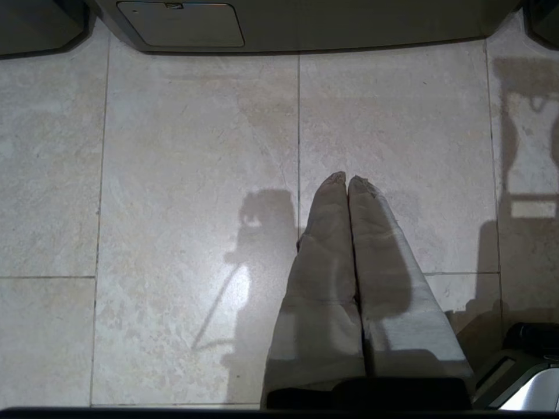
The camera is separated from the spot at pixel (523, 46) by 25 in.
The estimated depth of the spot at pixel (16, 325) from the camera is 26 in.
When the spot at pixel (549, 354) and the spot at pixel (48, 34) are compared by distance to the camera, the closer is the spot at pixel (549, 354).
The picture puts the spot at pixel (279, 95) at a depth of 26 in.
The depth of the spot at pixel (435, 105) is 25 in.
